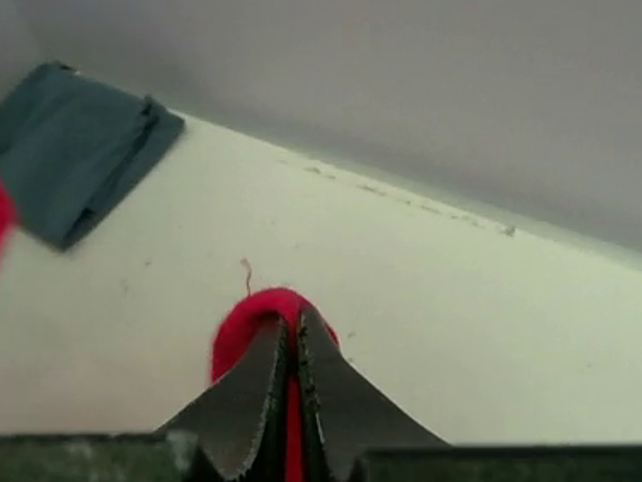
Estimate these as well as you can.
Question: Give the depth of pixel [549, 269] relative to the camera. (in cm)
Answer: 69.9 centimeters

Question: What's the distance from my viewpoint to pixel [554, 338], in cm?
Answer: 65.9 centimeters

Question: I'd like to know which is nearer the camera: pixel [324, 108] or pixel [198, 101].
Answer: pixel [324, 108]

